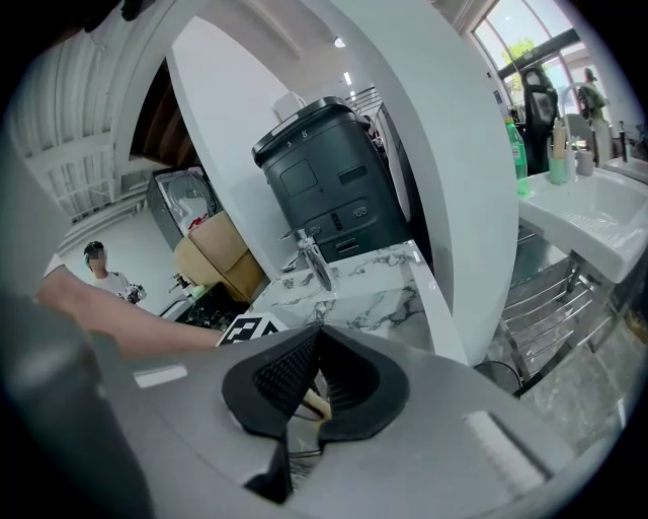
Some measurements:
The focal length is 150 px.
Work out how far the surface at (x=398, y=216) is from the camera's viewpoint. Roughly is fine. 0.65 m
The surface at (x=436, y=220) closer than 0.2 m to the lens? no
